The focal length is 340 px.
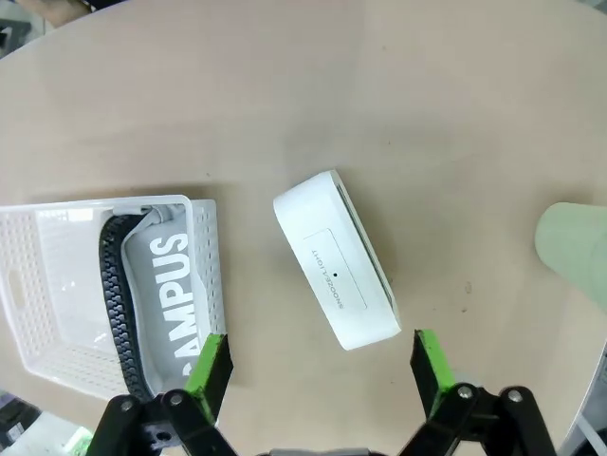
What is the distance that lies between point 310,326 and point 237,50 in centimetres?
27.5

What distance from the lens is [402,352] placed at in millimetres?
322

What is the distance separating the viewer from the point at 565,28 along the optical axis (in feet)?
0.77

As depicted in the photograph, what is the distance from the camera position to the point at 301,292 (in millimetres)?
322

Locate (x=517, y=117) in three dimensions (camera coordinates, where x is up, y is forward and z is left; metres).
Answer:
(0.111, 0.264, -0.199)

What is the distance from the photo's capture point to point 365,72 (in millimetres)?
277

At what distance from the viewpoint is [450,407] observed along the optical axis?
8.5 cm

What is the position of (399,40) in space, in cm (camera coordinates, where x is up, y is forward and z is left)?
(17.6, 26.7, -8.6)

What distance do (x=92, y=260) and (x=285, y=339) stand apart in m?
0.24

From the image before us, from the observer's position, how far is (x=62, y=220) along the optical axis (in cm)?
34.7

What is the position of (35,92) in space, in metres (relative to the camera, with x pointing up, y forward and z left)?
(0.188, 0.323, 0.353)

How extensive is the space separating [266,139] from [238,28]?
0.378 ft

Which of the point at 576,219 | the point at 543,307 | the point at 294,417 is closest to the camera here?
the point at 576,219

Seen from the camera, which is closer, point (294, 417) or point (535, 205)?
point (535, 205)

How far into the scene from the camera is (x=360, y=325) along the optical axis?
0.25 metres

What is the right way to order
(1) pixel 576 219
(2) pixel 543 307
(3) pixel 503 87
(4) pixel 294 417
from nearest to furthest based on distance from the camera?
(1) pixel 576 219 → (3) pixel 503 87 → (2) pixel 543 307 → (4) pixel 294 417

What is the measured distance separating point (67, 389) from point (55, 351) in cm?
10.5

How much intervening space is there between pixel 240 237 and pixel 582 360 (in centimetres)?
42.6

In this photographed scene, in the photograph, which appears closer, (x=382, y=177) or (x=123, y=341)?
(x=123, y=341)

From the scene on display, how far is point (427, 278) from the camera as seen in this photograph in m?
0.30

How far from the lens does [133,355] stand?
0.808ft

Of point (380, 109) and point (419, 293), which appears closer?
point (380, 109)

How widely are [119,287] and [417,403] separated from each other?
0.32 metres
